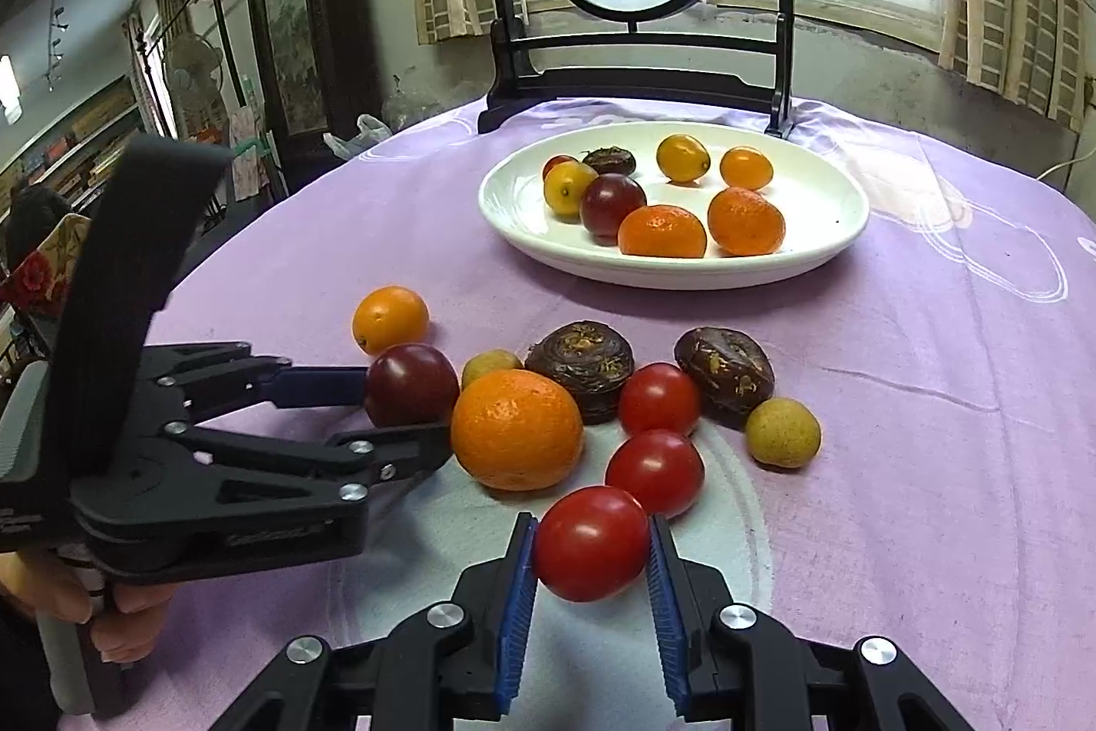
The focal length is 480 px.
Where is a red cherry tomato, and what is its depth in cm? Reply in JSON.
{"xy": [590, 543], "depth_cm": 10.4}
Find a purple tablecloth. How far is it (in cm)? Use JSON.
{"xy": [974, 499], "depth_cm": 14.4}
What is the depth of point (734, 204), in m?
0.222
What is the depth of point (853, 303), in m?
0.226
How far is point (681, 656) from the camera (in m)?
0.070
